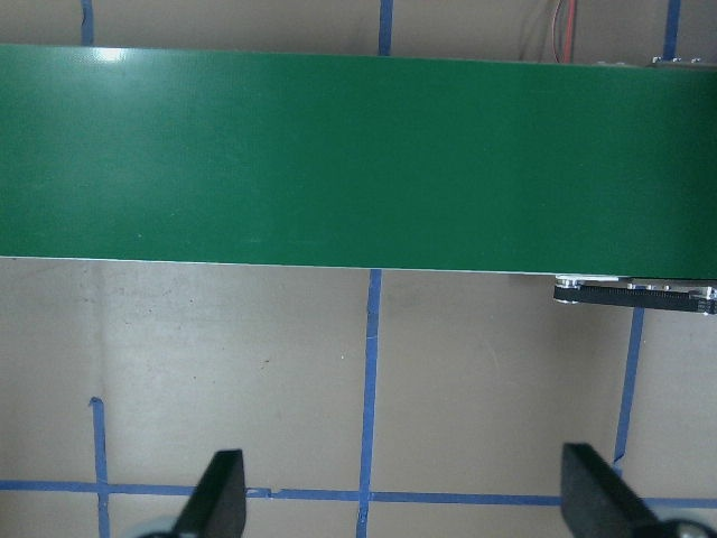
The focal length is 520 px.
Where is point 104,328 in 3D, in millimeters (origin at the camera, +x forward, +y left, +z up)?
(461, 226, -53)

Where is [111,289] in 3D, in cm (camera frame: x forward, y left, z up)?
(45.5, 21.8, -1.8)

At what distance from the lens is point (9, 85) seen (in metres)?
0.360

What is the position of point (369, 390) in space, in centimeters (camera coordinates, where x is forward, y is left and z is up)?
(47.4, -0.8, -11.1)

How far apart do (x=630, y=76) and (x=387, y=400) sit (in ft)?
1.061

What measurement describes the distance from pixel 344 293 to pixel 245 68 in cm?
19.9

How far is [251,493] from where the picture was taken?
0.490 m

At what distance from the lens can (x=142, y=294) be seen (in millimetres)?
456

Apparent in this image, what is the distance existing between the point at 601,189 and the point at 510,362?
0.176m

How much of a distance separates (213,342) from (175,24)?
26.8 cm

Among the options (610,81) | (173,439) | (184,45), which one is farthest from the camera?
(173,439)

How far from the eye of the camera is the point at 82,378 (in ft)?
1.535

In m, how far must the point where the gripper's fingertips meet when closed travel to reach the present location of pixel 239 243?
0.250

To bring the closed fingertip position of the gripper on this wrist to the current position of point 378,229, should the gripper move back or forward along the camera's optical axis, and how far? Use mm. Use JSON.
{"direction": "forward", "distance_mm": 217}

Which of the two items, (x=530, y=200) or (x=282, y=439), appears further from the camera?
(x=282, y=439)

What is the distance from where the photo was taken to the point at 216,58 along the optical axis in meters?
0.360

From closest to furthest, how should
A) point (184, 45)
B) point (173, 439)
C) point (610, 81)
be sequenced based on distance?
point (610, 81) < point (184, 45) < point (173, 439)

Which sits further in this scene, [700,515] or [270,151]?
[700,515]

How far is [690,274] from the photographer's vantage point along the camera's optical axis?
1.267ft

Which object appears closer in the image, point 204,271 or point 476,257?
point 476,257

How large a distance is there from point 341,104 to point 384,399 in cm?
26.2

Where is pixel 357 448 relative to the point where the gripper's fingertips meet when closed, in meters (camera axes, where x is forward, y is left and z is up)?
(0.324, 0.014, -0.109)

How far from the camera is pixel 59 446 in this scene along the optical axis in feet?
1.569

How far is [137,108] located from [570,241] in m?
0.324

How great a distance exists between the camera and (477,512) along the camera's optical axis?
49.6 centimetres

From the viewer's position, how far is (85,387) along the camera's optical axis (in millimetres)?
469

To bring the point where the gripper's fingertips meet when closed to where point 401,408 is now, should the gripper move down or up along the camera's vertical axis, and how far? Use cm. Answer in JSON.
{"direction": "down", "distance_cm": 7.0}
